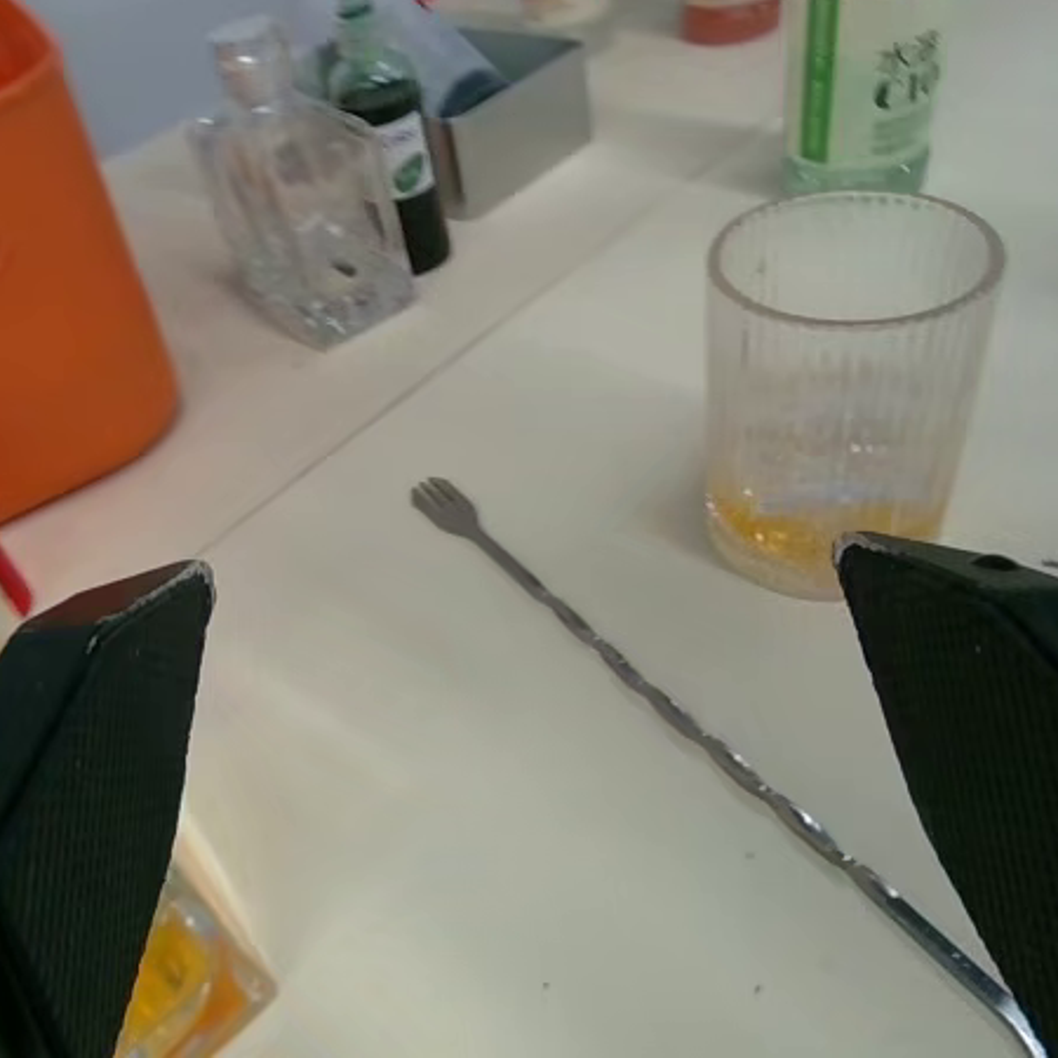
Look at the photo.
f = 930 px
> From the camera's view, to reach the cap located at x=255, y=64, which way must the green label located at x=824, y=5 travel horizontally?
left
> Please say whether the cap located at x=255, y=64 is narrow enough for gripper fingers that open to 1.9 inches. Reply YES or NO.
YES
